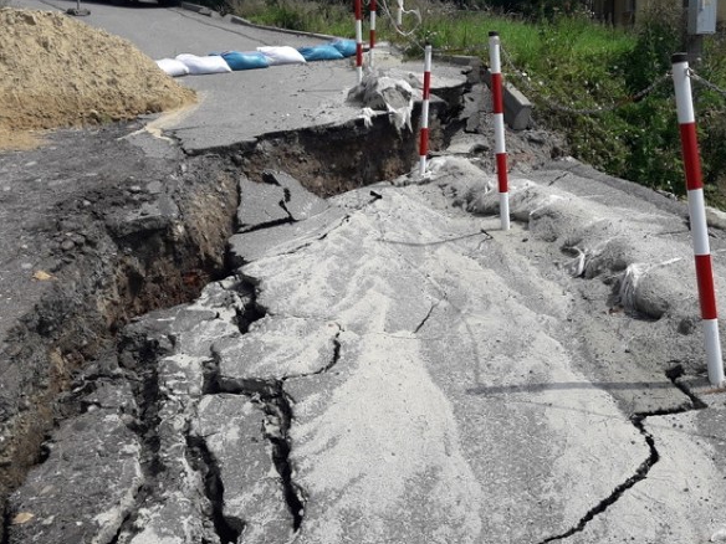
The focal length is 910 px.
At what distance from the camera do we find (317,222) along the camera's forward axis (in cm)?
668

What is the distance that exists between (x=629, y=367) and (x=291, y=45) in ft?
37.8

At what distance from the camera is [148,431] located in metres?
4.34

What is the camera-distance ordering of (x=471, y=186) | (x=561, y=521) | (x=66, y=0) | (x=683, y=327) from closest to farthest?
1. (x=561, y=521)
2. (x=683, y=327)
3. (x=471, y=186)
4. (x=66, y=0)

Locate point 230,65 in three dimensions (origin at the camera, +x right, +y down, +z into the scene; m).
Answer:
(-1.76, -2.75, 11.91)

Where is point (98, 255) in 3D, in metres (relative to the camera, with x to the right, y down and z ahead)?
(-1.70, -0.11, 5.80)

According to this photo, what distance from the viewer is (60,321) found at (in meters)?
5.07

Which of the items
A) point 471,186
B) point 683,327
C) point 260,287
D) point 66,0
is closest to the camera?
point 683,327

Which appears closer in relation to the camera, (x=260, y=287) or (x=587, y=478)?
(x=587, y=478)

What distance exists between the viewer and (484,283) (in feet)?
17.8

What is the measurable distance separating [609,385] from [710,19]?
437 inches

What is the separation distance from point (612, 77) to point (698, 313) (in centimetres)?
982

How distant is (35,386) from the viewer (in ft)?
15.1

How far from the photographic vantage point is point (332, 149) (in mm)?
8357

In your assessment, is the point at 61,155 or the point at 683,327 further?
the point at 61,155

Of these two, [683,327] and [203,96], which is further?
[203,96]

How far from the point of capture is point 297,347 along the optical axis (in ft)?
15.2

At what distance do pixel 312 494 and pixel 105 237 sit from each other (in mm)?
3094

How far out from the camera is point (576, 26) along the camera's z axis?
1825 centimetres

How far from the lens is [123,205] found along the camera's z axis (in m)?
6.27

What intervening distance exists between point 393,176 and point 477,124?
1.51 meters

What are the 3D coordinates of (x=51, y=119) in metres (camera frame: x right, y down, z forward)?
(-2.95, -1.44, 8.47)

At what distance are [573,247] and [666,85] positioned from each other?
9.03 meters
